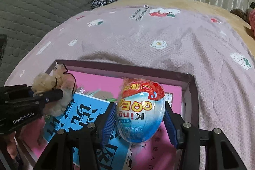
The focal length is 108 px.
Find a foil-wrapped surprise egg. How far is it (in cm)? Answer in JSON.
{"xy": [140, 111], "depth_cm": 9.0}
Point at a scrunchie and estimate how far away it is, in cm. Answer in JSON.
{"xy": [51, 82], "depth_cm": 13.5}
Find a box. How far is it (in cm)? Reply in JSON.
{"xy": [123, 68], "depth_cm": 17.8}
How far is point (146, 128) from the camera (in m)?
0.087
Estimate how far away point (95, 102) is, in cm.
16.3
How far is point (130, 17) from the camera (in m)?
0.386
